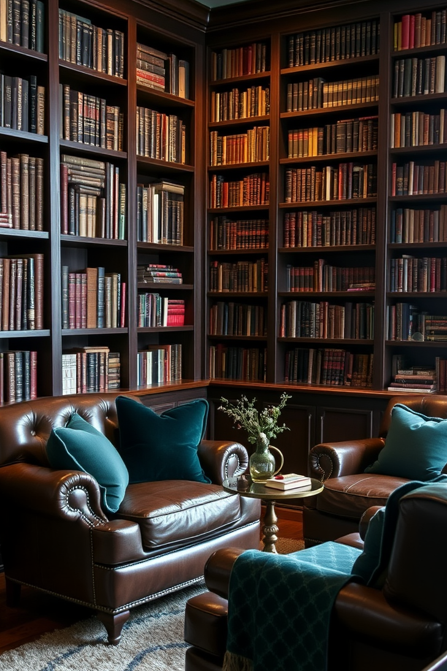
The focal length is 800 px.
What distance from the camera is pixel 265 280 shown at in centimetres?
558

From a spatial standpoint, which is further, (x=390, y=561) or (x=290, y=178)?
(x=290, y=178)

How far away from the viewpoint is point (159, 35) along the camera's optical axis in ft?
17.5

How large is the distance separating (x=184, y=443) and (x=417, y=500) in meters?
2.23

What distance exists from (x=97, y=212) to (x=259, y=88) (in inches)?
60.1

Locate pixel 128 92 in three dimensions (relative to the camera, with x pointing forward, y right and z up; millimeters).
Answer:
(5035, -592, 1511)

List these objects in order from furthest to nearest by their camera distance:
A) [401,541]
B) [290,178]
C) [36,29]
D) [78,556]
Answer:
[290,178] → [36,29] → [78,556] → [401,541]

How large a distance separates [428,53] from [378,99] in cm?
41

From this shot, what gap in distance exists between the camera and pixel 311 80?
5.35 m

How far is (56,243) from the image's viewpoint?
179 inches

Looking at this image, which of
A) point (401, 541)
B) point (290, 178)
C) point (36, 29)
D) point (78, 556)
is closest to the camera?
point (401, 541)

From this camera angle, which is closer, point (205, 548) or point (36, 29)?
point (205, 548)

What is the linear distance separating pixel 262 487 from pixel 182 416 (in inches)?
26.5

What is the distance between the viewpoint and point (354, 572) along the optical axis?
2.17 metres

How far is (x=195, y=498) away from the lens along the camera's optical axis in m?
3.68

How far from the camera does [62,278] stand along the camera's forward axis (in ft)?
15.4

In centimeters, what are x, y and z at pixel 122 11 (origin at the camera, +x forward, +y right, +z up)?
(497, -62, 198)

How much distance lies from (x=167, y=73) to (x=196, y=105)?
30 cm

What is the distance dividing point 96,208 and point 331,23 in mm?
1921

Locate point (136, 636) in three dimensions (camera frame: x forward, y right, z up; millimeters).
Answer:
(3343, -366, -1267)

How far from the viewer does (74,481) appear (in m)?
3.34

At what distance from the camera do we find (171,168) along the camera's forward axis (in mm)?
5491

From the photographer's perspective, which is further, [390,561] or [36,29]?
[36,29]
